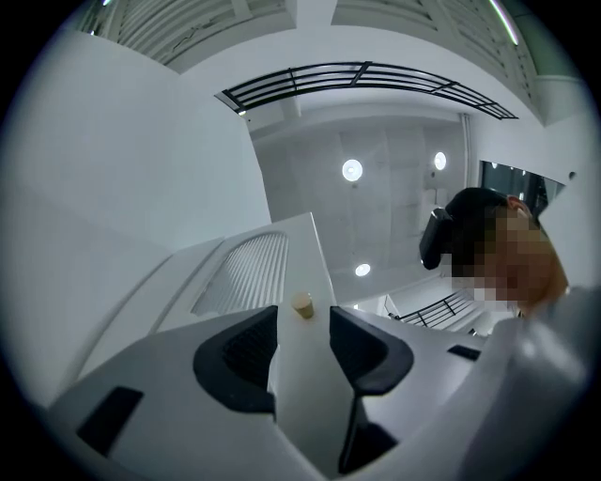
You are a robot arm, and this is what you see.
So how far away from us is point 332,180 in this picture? 4.35 m.
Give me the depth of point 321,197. 4.61 m.
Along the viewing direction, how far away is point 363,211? 4.78 m.
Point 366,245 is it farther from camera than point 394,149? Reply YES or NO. YES.
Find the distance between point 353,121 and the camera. 3.01 m.
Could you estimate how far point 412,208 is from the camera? 4.61 m.
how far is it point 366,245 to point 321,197 2.63 m.
